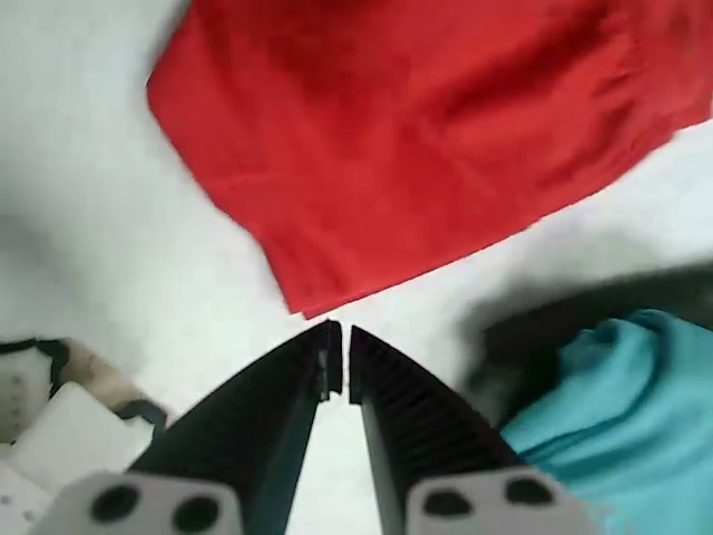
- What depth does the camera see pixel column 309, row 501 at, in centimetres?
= 25.7
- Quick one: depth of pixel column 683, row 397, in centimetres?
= 18.0
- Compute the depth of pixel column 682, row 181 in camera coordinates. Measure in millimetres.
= 202
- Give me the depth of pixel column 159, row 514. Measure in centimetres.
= 6.9
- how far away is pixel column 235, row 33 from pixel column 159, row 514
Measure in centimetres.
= 15.8
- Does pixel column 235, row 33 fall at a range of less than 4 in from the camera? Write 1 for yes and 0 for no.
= 0
